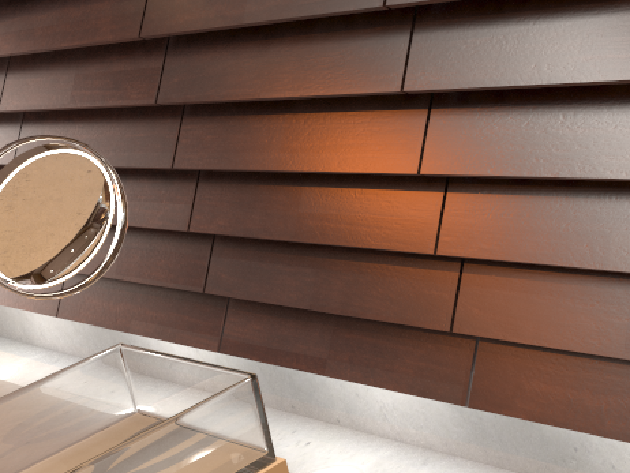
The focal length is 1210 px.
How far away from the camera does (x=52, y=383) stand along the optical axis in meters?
1.76

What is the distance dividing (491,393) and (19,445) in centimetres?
133

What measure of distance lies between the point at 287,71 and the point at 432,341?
0.75 metres

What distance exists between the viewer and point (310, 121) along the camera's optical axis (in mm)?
3004

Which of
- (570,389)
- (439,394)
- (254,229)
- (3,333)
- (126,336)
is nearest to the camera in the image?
(570,389)

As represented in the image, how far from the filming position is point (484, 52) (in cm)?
247

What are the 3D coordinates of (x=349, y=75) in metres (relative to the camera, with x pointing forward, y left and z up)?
(2.78, -0.08, 0.37)

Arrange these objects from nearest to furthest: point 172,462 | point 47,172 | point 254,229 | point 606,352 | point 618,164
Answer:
point 47,172 < point 172,462 < point 618,164 < point 606,352 < point 254,229

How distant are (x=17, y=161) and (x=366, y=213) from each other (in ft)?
5.52

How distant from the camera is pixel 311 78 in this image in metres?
2.88

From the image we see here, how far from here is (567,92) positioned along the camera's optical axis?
2409mm

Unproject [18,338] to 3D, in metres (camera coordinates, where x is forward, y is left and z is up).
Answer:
(5.09, 1.24, -0.43)

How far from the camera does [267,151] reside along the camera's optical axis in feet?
10.2

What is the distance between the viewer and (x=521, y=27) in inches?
94.7

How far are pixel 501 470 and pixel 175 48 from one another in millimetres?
1439

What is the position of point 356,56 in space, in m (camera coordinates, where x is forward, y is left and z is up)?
(2.77, -0.10, 0.41)

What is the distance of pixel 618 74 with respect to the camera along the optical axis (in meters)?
2.21

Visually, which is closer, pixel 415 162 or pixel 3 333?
pixel 415 162

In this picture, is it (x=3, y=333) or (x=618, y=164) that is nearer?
(x=618, y=164)

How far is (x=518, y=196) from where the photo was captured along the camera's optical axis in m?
2.58

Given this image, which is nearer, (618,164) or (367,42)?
(618,164)

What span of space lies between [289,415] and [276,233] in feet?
2.53

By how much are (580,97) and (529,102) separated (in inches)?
5.0
